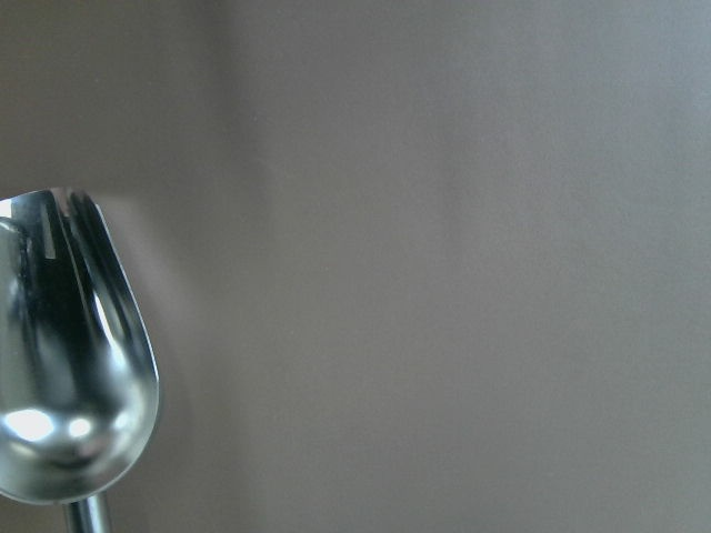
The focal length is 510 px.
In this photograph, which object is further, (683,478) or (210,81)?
(683,478)

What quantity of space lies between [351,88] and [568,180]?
12.4 cm

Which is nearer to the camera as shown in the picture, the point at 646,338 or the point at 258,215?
the point at 258,215

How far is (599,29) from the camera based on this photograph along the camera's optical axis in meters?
0.26

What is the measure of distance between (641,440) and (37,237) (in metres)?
0.34

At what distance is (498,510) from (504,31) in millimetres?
265

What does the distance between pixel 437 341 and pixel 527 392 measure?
0.199ft

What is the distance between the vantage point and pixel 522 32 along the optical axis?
0.857 ft

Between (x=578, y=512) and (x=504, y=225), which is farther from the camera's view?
(x=578, y=512)

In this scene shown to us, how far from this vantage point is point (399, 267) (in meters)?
0.28

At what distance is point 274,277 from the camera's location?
27.2 centimetres

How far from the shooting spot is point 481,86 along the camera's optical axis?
0.865 ft

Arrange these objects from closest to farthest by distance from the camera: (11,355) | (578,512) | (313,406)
1. (11,355)
2. (313,406)
3. (578,512)

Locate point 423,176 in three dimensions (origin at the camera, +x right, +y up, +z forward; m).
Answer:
(0.035, 0.047, 0.269)

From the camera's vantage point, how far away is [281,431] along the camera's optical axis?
28.5cm

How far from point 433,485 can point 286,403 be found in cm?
9.8

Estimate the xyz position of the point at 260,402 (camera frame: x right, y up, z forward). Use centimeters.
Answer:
(-5.3, -7.5, 28.1)

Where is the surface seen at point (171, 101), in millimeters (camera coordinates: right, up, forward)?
(-92, 81, 255)

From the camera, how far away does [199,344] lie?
274 millimetres

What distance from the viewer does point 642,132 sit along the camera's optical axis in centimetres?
27.3

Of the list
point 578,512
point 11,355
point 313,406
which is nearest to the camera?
point 11,355

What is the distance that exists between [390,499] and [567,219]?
18.6 cm

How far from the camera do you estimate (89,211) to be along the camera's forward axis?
0.810 ft
